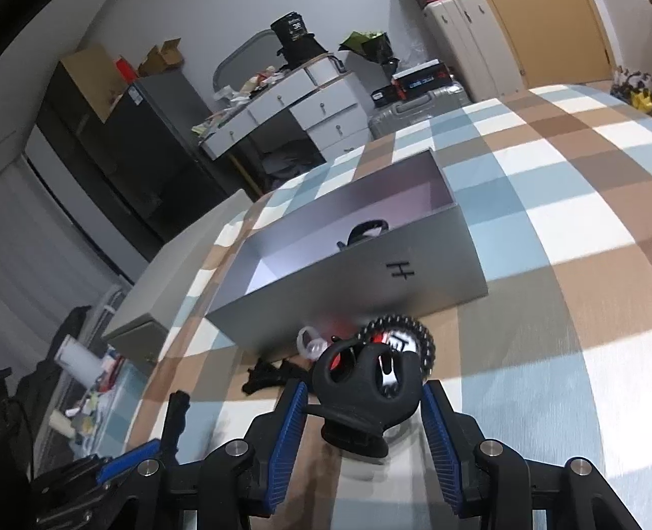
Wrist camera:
Depth check: which is nearer the camera, the point at x=128, y=241 or the point at x=362, y=40?
Answer:
point at x=362, y=40
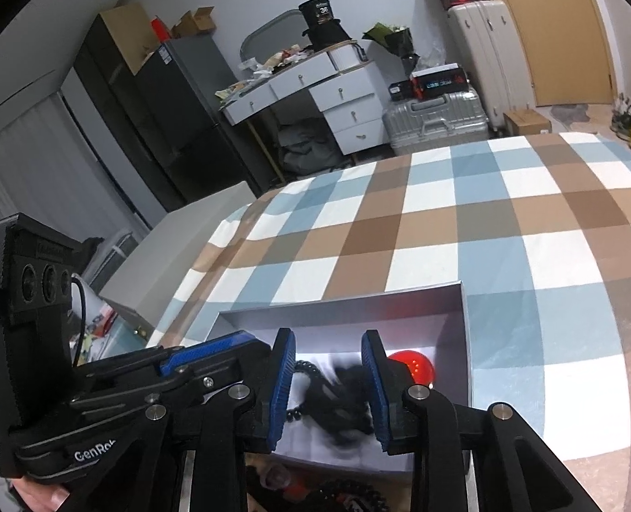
Depth check: which is nearer the camera, the point at x=423, y=395 or the point at x=332, y=138?
Answer:
point at x=423, y=395
